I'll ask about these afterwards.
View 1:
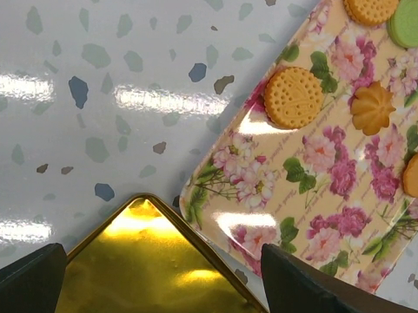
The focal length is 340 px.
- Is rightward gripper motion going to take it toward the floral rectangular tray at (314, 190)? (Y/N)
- Y
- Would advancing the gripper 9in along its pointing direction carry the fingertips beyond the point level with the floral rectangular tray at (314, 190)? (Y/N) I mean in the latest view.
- Y
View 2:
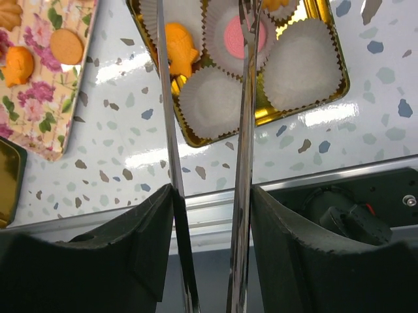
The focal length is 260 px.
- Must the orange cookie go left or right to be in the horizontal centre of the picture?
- right
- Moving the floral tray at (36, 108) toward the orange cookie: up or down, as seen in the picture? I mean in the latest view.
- up
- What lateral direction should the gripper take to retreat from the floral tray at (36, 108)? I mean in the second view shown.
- right
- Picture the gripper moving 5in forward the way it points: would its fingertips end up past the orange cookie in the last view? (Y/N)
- N
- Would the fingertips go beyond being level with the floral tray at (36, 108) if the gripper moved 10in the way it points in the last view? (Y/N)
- Y
